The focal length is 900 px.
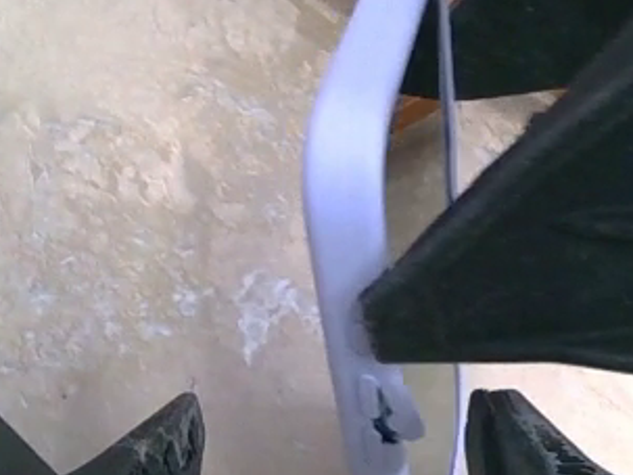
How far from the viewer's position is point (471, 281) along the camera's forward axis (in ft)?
0.408

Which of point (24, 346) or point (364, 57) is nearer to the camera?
point (364, 57)

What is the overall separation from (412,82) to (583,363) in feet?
0.228

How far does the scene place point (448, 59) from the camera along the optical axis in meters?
0.185

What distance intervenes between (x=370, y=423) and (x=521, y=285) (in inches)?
1.49

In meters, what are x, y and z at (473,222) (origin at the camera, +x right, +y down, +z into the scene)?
(0.021, -0.002, 0.119)

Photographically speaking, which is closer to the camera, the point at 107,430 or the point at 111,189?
the point at 107,430

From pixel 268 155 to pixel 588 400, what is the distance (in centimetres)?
13.7

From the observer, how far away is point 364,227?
0.128m

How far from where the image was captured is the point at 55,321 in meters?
0.242

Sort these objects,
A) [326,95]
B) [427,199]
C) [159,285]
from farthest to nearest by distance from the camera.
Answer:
[159,285]
[427,199]
[326,95]

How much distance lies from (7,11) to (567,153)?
23.4 centimetres

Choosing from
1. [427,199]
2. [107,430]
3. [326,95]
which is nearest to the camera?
[326,95]

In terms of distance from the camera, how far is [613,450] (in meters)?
0.291

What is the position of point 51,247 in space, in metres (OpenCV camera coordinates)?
(-0.072, 0.003, 0.253)

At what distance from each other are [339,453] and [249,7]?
176 millimetres

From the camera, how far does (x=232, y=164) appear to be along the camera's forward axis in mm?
296

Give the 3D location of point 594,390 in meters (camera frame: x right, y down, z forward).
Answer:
(0.097, 0.053, 0.303)

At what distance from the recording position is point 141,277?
0.850ft

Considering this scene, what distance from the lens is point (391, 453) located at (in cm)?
15.3

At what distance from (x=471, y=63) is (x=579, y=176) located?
0.284ft

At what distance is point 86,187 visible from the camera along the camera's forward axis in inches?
10.61

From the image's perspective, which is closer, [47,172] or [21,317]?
[21,317]
